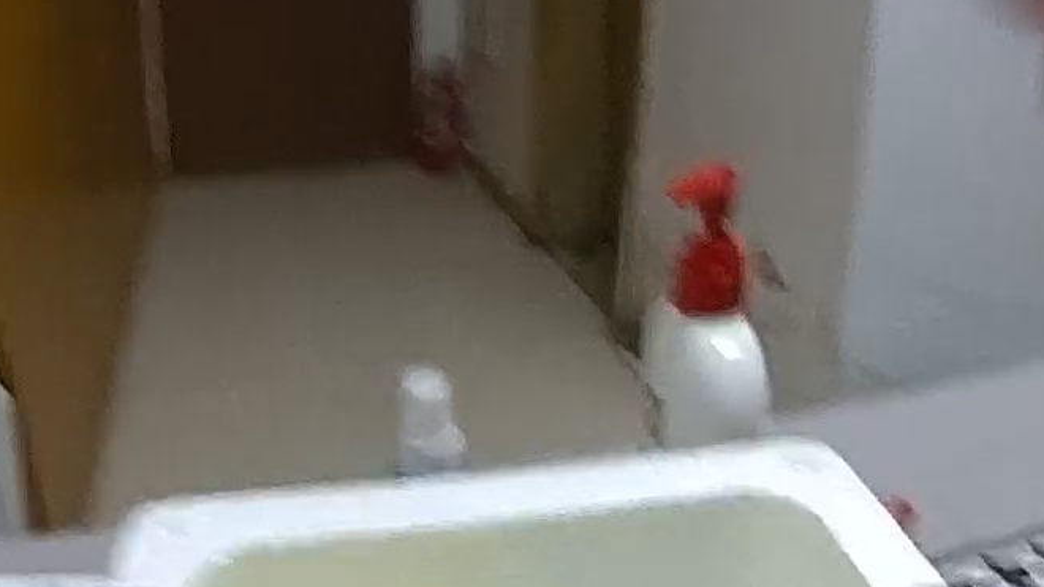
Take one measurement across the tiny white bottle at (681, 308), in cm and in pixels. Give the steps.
True size ≈ 3.7 cm
Edges: (647, 314), (744, 299)
Apparent size = √((744 − 647)² + (314 − 299)²) = 98 px
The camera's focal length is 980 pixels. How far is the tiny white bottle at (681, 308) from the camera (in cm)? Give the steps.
Depth = focal length × true size ÷ apparent size = 980 × 3.7 ÷ 98 = 37.0 cm
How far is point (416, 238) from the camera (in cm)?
312.7
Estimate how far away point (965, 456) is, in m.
0.529
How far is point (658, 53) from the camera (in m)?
2.040
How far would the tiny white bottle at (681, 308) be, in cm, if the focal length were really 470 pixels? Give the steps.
Depth = focal length × true size ÷ apparent size = 470 × 3.7 ÷ 98 = 17.7 cm
